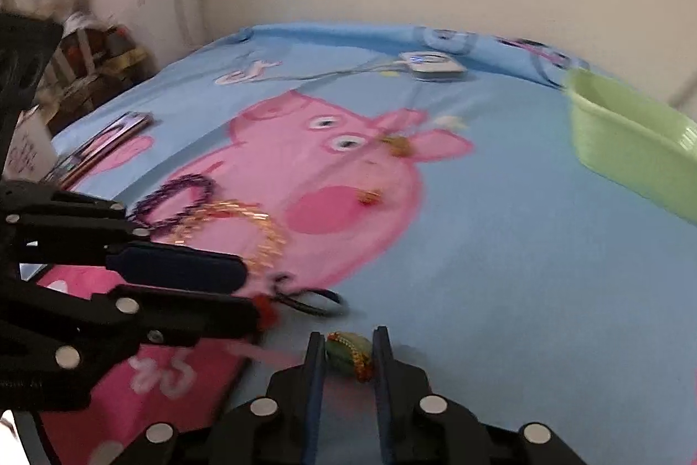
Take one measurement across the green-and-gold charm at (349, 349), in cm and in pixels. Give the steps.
Physical size ≈ 1.7 cm
Edges: (349, 332), (349, 377)
Apparent size = 377 - 332 = 45 px
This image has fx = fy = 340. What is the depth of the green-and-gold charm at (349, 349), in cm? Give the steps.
Depth = focal length · physical size / apparent size = 340 · 1.7 / 45 = 12.8 cm
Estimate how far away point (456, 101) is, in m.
0.289
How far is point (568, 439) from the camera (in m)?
0.093
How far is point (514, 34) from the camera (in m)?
0.344
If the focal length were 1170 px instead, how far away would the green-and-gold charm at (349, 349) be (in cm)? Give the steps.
Depth = focal length · physical size / apparent size = 1170 · 1.7 / 45 = 44.2 cm
